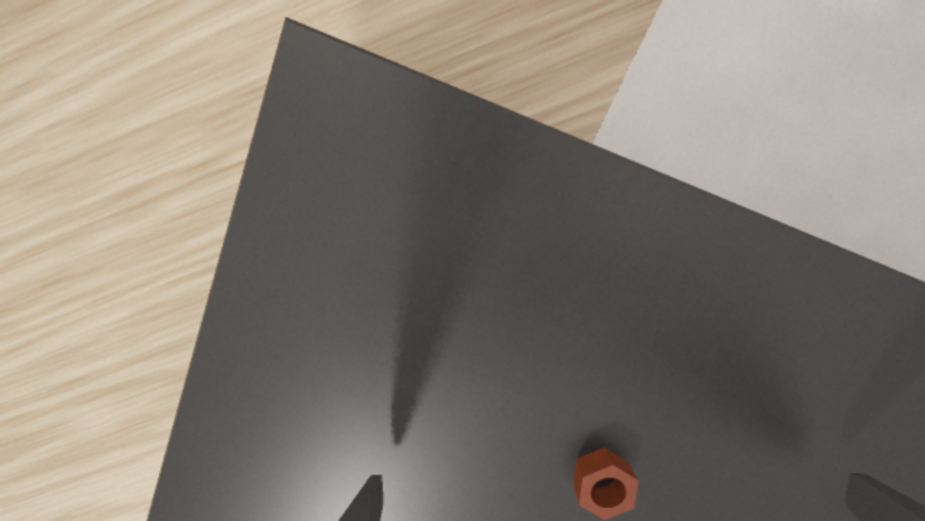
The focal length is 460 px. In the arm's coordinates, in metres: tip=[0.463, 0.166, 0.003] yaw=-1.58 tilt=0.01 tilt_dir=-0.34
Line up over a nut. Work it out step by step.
Nut: pixel (610, 494)
Going straight down, the gripper lands at: (601, 462)
Error right in the image ~ 0.002 m
Error up in the image ~ -0.007 m
Image right, in the arm's axes = (cos(yaw), sin(yaw)) = (cos(-1.58), sin(-1.58)) = (-0.009, -1.000)
Image up, in the arm's axes = (-sin(yaw), cos(yaw)) = (1.000, -0.009)
Move = error right * image right + error up * image up = 0.002 * (-0.009, -1.000) + (-0.007) * (1.000, -0.009) = (-0.007, -0.002) m
New position = tip + move = (0.463, 0.166) + (-0.007, -0.002) = (0.456, 0.164) m
Distance to move = sqrt((-0.007)**2 + (-0.002)**2) = 0.007 m
Lined up before the move (within 0.02 m)? 0.007 < 0.02, so yes
